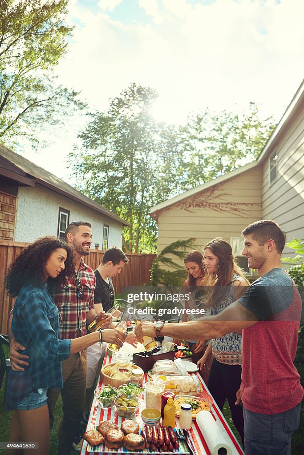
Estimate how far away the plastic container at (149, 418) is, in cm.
110.7
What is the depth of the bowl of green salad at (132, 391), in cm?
129.3
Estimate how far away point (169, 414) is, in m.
1.09
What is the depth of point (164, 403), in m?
1.19
